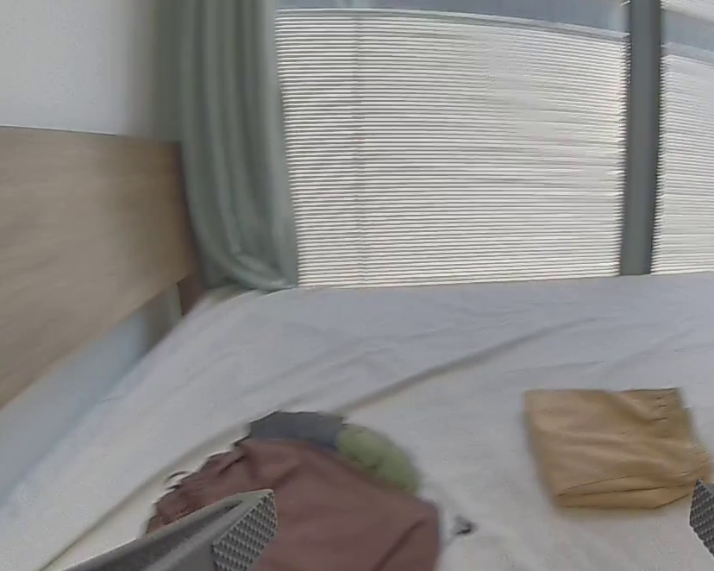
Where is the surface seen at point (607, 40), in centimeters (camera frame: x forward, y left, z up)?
(139.1, -92.0, 96.3)

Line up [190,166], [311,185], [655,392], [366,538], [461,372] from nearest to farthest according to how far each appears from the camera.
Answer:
1. [366,538]
2. [655,392]
3. [461,372]
4. [190,166]
5. [311,185]

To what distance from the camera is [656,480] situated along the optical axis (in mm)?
443

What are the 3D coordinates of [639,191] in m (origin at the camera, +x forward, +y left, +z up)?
(1.462, -1.070, 0.370)

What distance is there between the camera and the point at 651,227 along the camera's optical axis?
145.1cm

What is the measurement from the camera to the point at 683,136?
4.574 feet

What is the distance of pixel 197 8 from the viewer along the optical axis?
1.208 m

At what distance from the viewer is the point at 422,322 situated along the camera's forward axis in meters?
1.132

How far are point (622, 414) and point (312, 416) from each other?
0.456 m

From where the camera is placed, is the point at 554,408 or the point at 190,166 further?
the point at 190,166

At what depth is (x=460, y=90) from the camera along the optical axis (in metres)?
1.455

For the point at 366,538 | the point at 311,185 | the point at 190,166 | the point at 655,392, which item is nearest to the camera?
the point at 366,538

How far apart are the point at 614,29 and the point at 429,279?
4.035 ft

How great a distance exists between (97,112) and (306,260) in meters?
0.824

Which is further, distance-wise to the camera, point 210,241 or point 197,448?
point 210,241

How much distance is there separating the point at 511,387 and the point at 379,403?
24.1cm

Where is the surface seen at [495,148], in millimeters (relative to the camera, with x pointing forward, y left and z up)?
(1509, -484, 497)

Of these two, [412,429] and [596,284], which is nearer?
[412,429]

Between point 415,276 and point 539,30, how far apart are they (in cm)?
102.9

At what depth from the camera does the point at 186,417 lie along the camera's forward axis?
0.730 metres

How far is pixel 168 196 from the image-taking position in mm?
1250

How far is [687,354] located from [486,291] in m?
0.686

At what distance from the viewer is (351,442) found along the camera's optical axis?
0.582 metres
